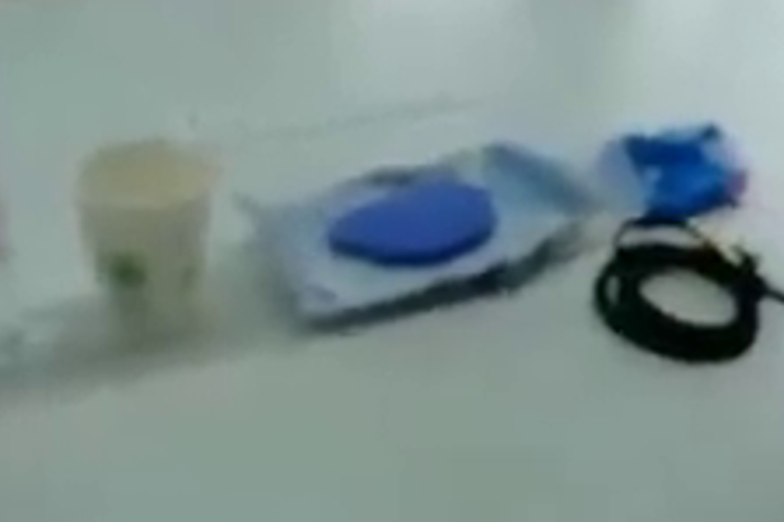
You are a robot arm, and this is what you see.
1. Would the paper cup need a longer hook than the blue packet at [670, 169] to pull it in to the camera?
No.
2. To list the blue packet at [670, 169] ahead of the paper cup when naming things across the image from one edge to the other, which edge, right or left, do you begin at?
Right.
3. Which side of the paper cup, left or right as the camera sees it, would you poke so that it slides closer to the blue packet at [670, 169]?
Left.
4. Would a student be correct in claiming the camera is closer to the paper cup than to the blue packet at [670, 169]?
Yes.
